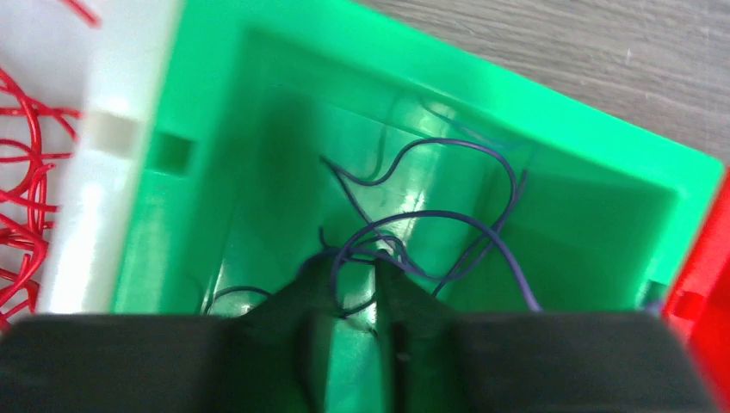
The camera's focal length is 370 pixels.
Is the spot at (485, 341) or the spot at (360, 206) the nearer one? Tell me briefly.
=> Closer: the spot at (485, 341)
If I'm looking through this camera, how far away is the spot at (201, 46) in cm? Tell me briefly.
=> Roughly 6.1 cm.
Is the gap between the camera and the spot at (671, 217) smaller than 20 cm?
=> Yep.
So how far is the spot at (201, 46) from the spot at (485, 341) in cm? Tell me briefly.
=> Straight line: 6.1 cm.
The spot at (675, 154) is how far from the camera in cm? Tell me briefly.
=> Looks like 8.2 cm.
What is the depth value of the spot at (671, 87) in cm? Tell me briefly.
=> About 16.6 cm from the camera.
